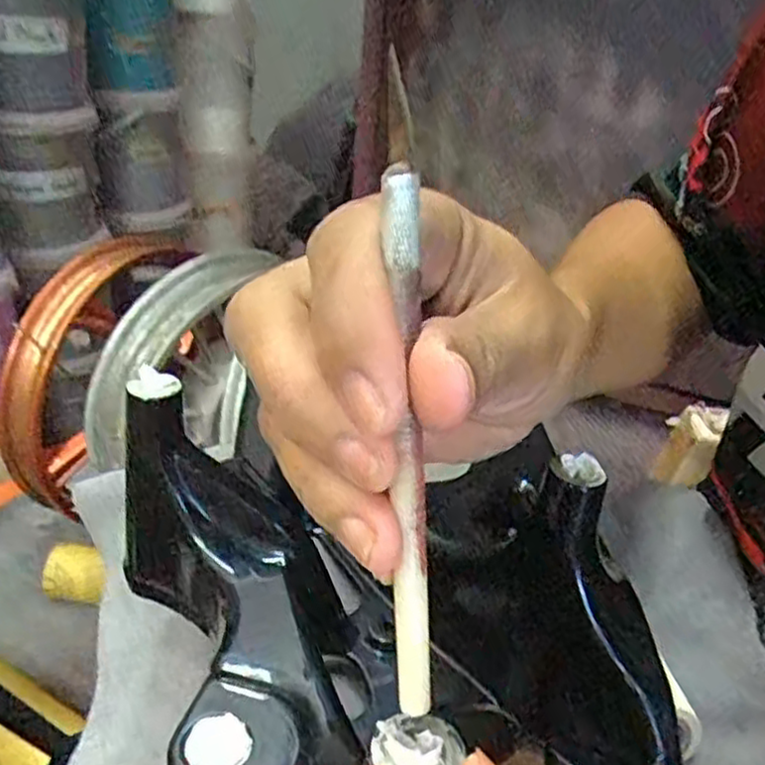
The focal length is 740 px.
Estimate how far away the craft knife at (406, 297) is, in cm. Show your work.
Opposite edges: (397, 59), (410, 715)
Real span parallel to the image plane ≈ 13.8 cm
Span in the image = √((410 - 397)² + (715 - 59)²) = 656 px
Depth = focal length · real span / span in the image = 740 · 13.8 / 656 = 15.6 cm
